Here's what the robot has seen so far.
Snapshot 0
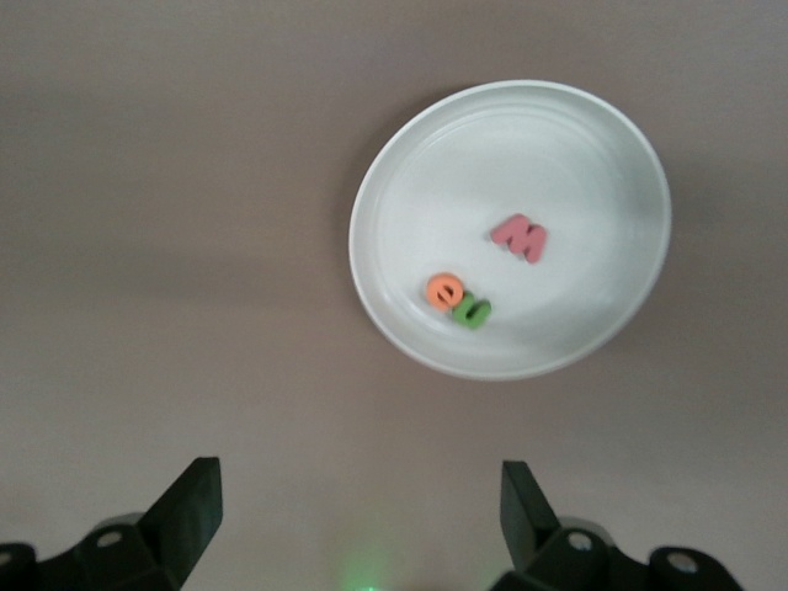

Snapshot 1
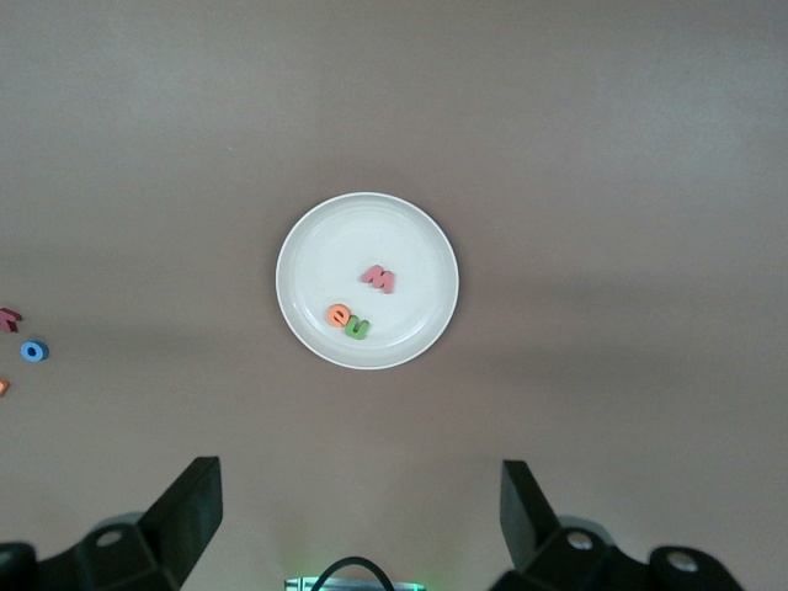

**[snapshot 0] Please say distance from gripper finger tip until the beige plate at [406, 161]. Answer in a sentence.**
The Euclidean distance from the gripper fingertips to the beige plate at [406, 161] is 7.5 in.

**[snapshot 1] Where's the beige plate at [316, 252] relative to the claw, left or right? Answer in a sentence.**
To grasp the beige plate at [316, 252], the jaws have to slide left.

